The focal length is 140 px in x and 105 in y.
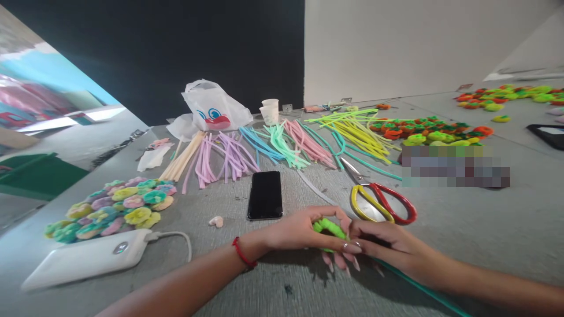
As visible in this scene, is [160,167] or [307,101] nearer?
[160,167]

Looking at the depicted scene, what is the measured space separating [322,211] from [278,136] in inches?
13.21

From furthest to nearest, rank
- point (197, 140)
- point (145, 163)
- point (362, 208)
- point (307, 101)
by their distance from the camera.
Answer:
point (307, 101), point (197, 140), point (145, 163), point (362, 208)

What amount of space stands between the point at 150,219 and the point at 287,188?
291 millimetres

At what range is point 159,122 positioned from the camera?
714 mm

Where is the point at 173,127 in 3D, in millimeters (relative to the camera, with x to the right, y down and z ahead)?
(-490, -188, 632)

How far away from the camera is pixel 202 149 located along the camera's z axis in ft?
1.581

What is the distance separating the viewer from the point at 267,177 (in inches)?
13.30

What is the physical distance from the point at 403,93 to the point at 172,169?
1.062 meters

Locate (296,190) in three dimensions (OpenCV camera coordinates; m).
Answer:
(0.036, 0.094, 0.312)

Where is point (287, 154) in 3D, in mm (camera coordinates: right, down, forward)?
(18, -18, 385)

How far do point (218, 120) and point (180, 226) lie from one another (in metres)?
0.468

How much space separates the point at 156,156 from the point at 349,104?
0.854 m

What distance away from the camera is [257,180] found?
0.336 m

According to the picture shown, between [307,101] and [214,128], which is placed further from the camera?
[307,101]

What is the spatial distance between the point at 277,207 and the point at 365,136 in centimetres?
37.0

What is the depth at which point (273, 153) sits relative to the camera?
1.349ft

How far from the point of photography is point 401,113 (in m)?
0.532

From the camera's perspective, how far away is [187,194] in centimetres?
33.9

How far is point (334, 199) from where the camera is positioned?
0.286 meters

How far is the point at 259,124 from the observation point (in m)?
0.615

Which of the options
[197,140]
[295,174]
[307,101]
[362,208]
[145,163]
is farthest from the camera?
[307,101]

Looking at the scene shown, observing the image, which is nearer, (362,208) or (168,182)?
(362,208)
